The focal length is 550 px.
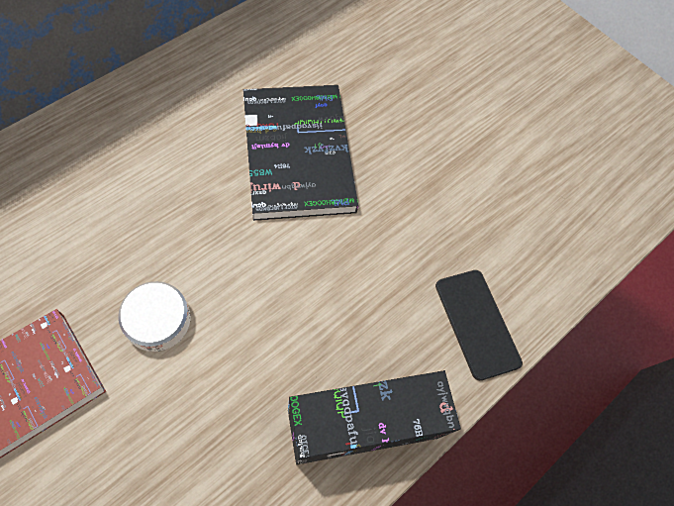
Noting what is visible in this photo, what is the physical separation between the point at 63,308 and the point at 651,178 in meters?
0.884

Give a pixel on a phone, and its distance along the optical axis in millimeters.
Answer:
[478,325], 742 millimeters

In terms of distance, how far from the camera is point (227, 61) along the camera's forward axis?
0.899 m

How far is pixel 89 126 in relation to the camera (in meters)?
0.822

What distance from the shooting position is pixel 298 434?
57.5 centimetres

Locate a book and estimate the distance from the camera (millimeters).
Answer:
(8,394), 628 millimeters

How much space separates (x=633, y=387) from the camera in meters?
1.415

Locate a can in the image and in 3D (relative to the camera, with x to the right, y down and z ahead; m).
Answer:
(154, 316), at (-0.227, 0.079, 0.675)

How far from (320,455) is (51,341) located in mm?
357

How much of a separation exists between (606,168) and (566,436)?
806mm

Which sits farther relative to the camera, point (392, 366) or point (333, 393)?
point (392, 366)

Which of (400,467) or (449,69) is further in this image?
(449,69)

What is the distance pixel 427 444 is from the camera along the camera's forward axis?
2.228 feet

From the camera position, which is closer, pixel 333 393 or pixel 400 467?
pixel 333 393

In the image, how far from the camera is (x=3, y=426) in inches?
24.17

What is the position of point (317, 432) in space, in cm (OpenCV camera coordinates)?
(-2.1, 18.8, 57.8)

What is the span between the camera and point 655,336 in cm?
154.5

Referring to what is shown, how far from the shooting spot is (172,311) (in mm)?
680

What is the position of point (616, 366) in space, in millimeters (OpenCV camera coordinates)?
(740, 303, 1496)

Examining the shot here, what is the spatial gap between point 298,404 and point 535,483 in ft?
3.291

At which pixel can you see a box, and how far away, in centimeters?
(371, 417), 59.0 centimeters
